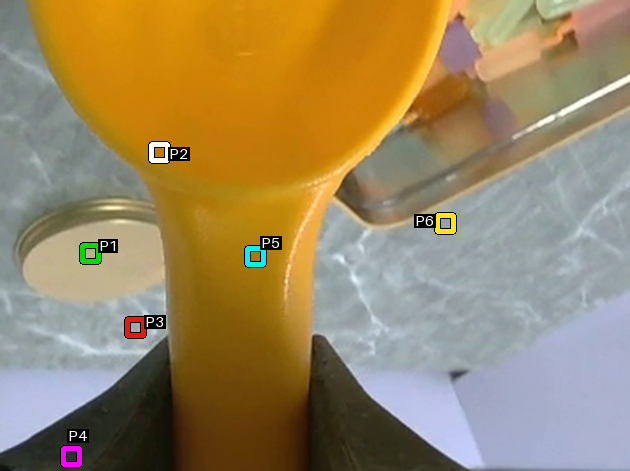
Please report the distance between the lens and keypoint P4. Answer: 0.08 m
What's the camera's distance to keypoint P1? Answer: 0.34 m
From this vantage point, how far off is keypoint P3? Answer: 0.46 m
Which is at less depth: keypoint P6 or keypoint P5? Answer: keypoint P5
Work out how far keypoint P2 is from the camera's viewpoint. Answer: 0.10 m
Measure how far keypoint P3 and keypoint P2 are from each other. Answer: 0.38 m
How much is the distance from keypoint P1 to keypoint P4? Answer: 0.28 m
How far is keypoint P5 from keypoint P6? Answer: 0.36 m
